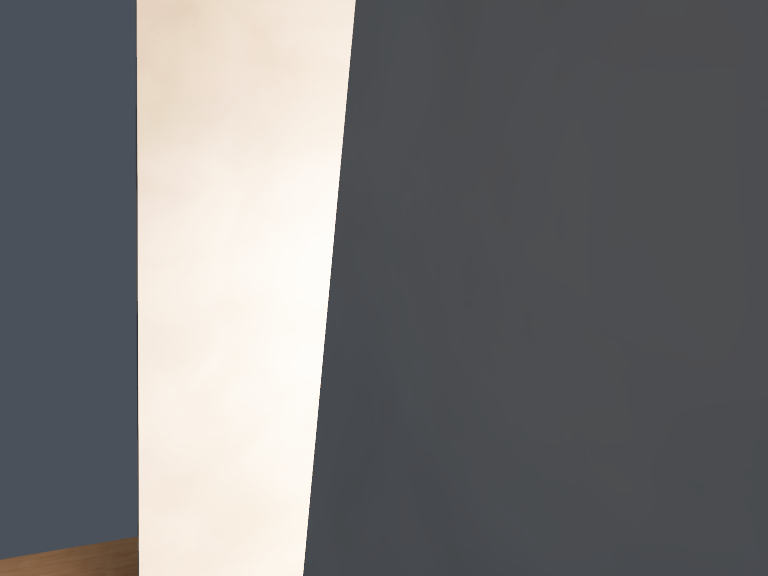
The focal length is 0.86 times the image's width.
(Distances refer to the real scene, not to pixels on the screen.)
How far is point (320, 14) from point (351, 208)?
1.511 metres

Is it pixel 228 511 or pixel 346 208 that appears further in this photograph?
pixel 228 511

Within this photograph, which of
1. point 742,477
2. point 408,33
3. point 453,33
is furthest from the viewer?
point 408,33

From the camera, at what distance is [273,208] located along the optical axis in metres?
2.062

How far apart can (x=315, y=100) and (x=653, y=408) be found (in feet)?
6.080

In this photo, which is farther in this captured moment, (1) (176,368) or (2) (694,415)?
(1) (176,368)

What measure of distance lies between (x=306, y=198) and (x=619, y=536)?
73.43 inches

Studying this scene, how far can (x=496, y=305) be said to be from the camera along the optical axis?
1.295ft

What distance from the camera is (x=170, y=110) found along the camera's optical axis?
1.851 m

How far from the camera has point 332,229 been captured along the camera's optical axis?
2164mm

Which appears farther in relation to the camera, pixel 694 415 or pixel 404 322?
pixel 404 322

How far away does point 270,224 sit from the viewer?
207.6 cm

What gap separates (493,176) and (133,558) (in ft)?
9.053

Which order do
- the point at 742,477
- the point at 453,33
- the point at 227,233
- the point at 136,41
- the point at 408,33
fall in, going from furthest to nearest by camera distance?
the point at 227,233 → the point at 136,41 → the point at 408,33 → the point at 453,33 → the point at 742,477

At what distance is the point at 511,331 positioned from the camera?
38.1cm

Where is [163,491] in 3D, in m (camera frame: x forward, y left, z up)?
(2.239, 0.747, -0.690)

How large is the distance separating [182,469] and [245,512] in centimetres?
31.3

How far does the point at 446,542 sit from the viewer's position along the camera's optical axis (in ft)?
1.504

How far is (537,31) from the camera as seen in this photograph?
0.352 meters

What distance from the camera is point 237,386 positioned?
221.7 centimetres

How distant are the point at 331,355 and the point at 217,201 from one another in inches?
56.32

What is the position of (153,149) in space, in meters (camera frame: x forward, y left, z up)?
(1.867, 0.651, 0.391)

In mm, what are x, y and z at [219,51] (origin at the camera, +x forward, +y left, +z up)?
(1850, 461, 662)
